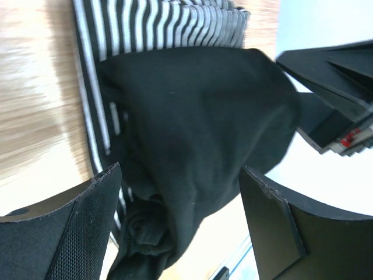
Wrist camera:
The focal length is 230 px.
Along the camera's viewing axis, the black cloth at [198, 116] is 175 mm out.
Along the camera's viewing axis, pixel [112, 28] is 155 mm out.
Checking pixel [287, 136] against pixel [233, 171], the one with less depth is pixel [233, 171].
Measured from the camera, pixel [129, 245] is 198 mm away.
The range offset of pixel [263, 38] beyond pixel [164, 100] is 198 mm.
